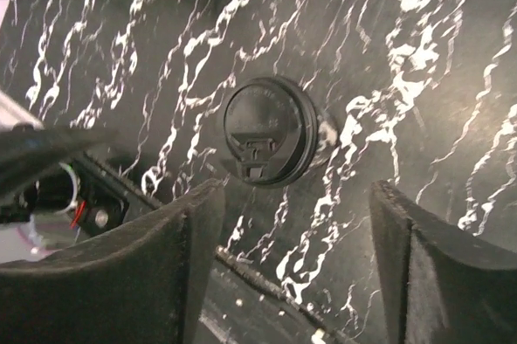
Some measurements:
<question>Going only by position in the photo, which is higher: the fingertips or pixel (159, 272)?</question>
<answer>The fingertips.</answer>
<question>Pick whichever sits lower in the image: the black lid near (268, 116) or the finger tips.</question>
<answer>The finger tips.</answer>
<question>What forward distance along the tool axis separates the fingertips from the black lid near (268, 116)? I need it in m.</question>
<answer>0.117 m.</answer>
